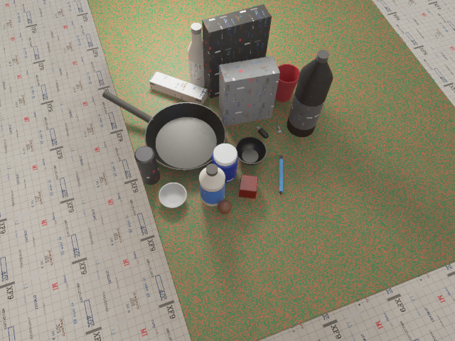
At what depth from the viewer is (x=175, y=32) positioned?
1.48 meters

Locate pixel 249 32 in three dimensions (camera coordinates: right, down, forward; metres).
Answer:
(0.063, -0.387, 1.150)

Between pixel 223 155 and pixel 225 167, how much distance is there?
0.03 m

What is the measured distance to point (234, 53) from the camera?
1200 mm

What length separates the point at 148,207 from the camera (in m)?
2.16

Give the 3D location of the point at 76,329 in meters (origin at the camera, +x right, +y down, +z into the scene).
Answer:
(-0.687, 0.726, 1.868)

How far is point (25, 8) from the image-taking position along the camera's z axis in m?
2.85

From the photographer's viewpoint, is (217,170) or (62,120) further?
(62,120)

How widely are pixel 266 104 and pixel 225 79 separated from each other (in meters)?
0.19

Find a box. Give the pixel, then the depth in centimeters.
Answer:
[178,88], 131.1 centimeters

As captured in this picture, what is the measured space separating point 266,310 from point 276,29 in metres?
0.99

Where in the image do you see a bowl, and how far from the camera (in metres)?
[251,150], 1.243 metres

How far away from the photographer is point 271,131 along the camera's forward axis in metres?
1.28

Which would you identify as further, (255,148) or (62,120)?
(62,120)

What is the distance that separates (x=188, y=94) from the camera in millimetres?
1300

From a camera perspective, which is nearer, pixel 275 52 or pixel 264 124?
pixel 264 124

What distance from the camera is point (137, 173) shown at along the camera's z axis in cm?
225.8

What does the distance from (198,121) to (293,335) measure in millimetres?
1153

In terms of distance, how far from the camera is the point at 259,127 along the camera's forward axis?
127.1 cm
